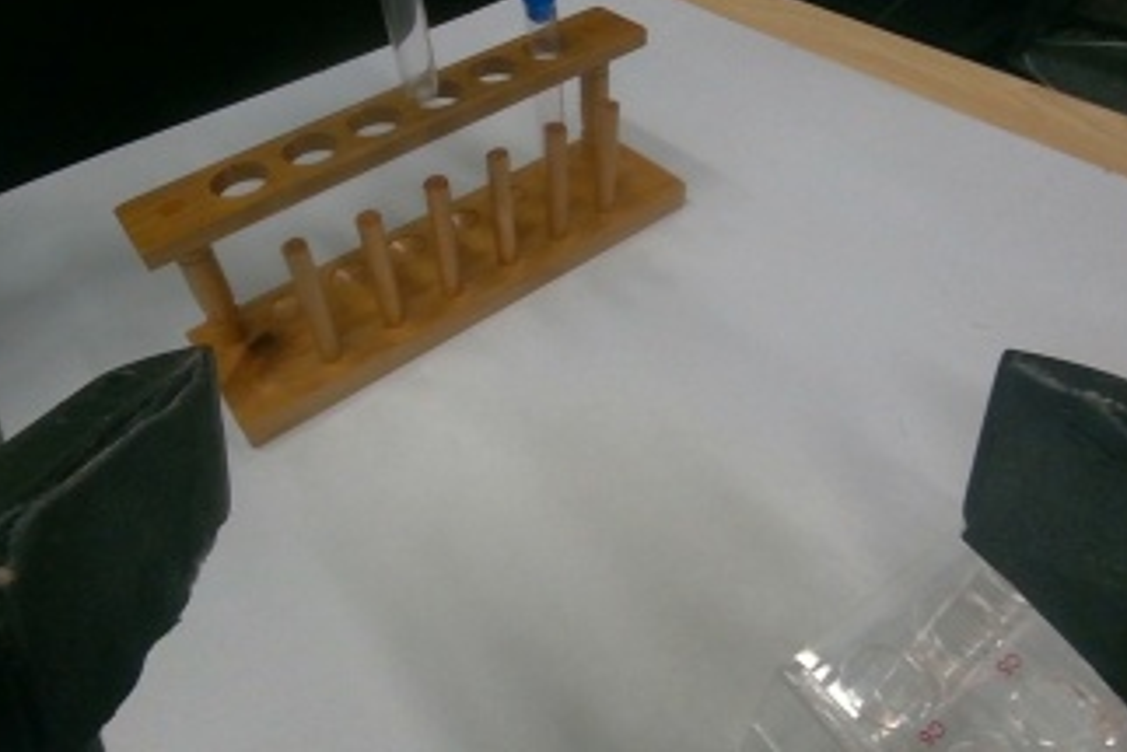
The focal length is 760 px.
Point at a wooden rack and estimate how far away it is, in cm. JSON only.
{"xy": [362, 309], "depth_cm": 33.5}
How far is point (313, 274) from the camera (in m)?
0.282
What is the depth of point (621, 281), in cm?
35.6
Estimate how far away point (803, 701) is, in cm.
16.2
